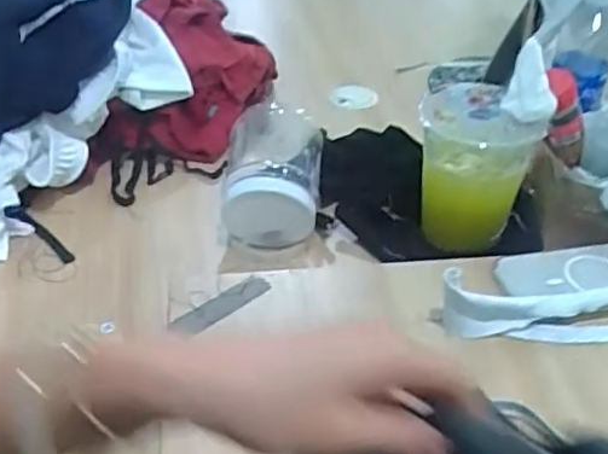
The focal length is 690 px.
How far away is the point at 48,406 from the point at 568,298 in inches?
16.84

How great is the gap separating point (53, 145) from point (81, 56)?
0.101 meters

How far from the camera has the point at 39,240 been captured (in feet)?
2.309

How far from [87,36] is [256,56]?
218 mm

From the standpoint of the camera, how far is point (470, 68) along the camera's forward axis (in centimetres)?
101.5

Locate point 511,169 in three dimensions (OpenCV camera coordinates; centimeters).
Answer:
(19.3, -5.3, 64.4)

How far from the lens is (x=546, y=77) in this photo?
626mm

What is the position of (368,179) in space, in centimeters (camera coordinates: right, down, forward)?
(6.9, -5.2, 74.9)

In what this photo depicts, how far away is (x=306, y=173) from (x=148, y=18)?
0.951 feet

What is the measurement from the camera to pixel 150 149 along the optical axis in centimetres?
81.7

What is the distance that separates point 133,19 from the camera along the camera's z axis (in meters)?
0.837

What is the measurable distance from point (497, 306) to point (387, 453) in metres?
0.294

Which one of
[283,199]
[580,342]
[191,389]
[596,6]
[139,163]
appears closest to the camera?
[191,389]

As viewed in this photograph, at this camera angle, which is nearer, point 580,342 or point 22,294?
point 580,342

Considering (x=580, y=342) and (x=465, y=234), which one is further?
(x=465, y=234)

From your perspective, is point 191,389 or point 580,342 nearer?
point 191,389

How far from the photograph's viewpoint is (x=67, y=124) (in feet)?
2.459

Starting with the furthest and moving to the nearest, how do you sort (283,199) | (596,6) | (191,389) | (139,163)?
(139,163), (596,6), (283,199), (191,389)

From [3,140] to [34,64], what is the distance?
9.1 cm

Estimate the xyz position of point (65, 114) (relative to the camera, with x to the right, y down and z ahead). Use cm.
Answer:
(-25.4, -12.1, 73.4)

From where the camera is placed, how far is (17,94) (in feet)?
2.313

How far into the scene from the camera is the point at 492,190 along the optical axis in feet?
2.174

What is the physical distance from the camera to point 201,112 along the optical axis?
2.778ft
